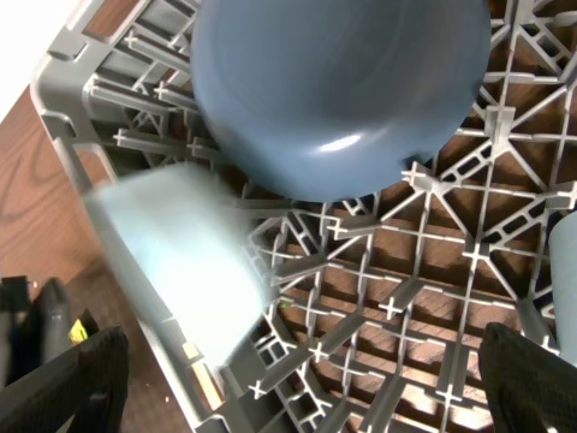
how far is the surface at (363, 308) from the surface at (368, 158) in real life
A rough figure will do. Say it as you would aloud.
Fourteen centimetres
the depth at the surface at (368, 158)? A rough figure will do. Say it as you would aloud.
Twenty-two centimetres
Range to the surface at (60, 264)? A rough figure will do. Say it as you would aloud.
Forty-nine centimetres
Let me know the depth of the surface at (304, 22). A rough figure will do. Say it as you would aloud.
Twenty-two centimetres
